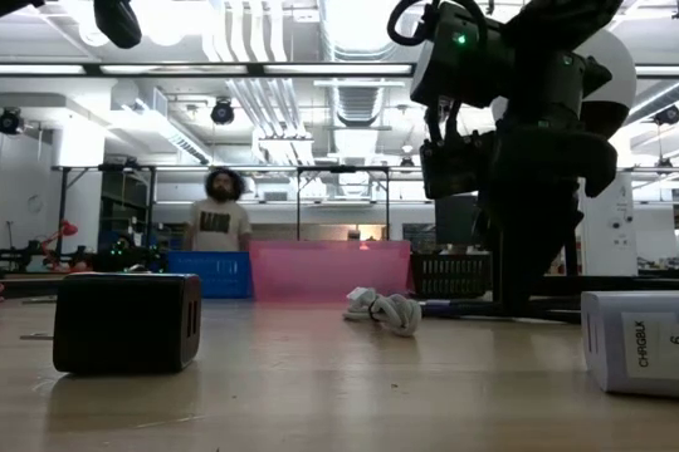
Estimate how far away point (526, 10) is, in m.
0.294
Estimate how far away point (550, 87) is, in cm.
30.0
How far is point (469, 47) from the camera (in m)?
0.295
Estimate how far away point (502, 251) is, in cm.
27.0
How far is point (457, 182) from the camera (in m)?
0.320
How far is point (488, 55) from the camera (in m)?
0.297
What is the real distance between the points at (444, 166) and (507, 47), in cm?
9.8
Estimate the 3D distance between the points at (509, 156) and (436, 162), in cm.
8.4
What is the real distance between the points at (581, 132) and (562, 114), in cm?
8.3
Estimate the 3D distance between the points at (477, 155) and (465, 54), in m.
0.073
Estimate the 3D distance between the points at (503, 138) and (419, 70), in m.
0.120
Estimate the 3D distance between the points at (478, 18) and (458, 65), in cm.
5.5
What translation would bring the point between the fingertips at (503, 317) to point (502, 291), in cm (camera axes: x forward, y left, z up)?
-1.6, 0.7, 2.0
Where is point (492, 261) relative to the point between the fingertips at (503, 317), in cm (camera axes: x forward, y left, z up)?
3.4, -0.4, 3.6
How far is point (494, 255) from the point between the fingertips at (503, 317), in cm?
5.3
